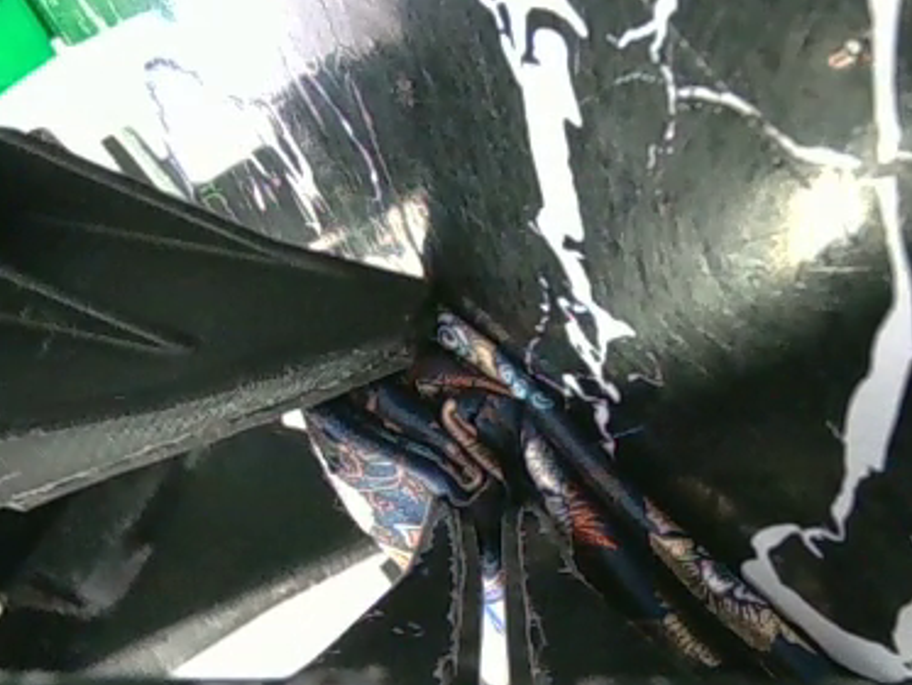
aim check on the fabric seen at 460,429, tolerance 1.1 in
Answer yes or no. yes
